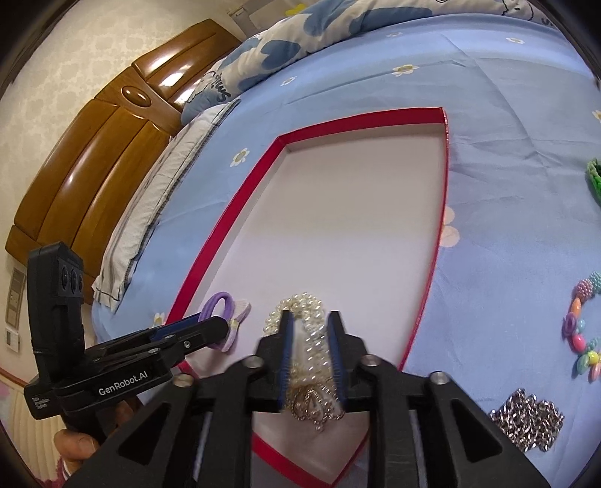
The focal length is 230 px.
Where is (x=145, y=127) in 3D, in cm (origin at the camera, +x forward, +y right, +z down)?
(72.8, -71.7, -58.7)

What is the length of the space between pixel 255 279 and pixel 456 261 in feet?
0.525

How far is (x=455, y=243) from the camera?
0.124m

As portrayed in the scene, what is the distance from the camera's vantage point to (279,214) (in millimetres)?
230

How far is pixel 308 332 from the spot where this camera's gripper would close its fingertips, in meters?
0.011

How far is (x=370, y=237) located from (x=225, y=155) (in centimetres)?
38.4

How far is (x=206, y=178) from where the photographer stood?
41.2cm

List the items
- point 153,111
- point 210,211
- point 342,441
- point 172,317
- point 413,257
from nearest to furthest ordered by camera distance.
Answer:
point 342,441 → point 413,257 → point 172,317 → point 210,211 → point 153,111

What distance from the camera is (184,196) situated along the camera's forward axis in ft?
1.454

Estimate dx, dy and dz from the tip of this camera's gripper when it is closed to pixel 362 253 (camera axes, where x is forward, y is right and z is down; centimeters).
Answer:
(2.8, 3.8, -4.0)

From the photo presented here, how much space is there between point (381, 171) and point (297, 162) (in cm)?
11.5

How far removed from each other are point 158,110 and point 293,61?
67.8 cm

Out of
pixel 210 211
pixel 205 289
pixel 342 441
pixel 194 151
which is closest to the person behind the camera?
pixel 342 441

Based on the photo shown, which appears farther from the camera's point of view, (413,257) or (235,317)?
(235,317)

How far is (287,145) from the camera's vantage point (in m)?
0.283

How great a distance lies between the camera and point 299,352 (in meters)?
0.130

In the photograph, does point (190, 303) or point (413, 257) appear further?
point (190, 303)

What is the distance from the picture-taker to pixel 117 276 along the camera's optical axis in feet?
1.398

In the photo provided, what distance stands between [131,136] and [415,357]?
1.159m

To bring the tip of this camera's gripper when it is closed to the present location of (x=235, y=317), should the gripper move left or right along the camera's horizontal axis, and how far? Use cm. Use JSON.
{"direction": "left", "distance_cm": 6.0}

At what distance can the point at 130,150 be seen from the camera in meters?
0.695

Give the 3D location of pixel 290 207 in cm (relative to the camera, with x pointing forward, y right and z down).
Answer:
(22.7, -1.5, -5.1)

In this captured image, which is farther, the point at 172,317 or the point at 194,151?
the point at 194,151

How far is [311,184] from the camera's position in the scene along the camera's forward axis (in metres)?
0.227

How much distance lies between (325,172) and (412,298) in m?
0.156

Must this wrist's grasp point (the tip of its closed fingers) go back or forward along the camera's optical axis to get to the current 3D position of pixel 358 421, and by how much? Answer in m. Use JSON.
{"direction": "back", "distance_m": 0.028}

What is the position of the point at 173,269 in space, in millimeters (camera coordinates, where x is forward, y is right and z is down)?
(309, -199, 18)
